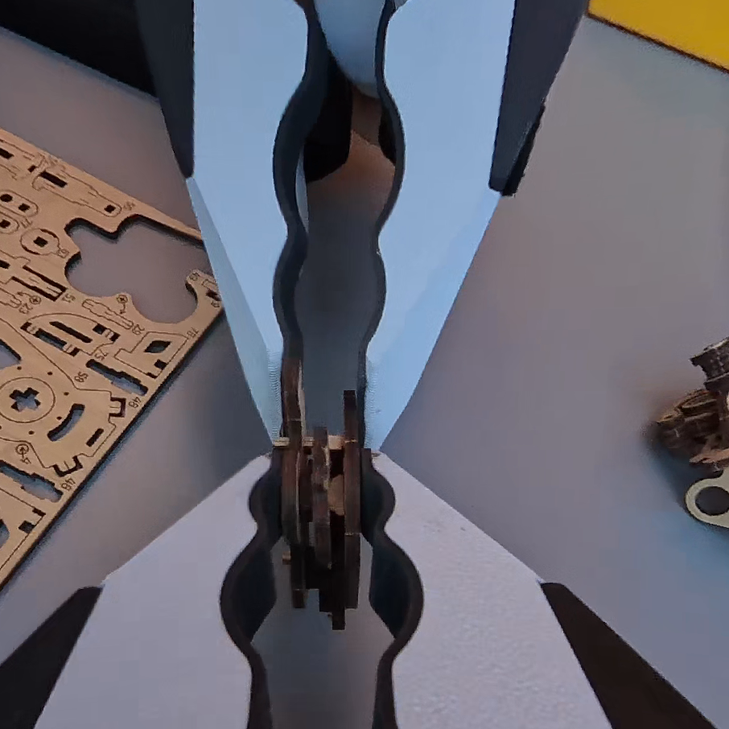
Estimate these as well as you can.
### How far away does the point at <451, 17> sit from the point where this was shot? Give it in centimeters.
approx. 15.0 cm

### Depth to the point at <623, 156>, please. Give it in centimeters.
approx. 33.4 cm

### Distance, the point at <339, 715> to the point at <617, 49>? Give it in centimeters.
approx. 37.0 cm

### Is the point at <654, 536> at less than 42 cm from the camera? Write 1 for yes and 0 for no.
1

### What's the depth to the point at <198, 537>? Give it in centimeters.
approx. 10.0 cm

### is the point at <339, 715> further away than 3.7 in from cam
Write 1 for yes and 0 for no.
1

